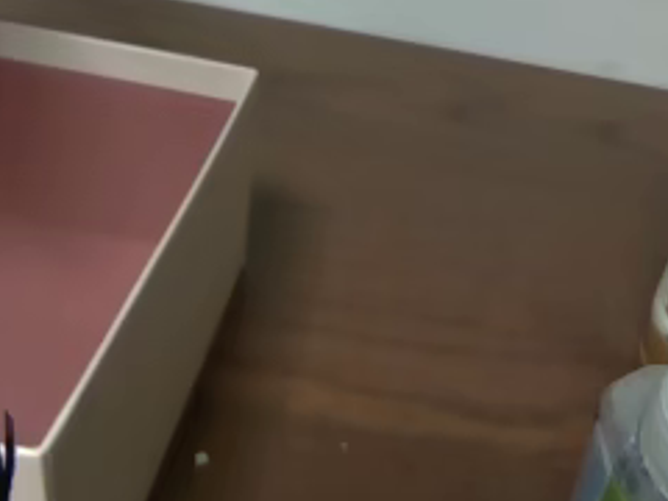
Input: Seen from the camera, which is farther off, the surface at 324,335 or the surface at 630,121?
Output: surface at 630,121
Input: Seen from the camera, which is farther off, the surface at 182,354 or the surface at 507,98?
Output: surface at 507,98
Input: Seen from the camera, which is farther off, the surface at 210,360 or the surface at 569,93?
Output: surface at 569,93
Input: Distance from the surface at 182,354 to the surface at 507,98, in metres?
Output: 0.321
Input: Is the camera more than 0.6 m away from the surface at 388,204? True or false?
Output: false
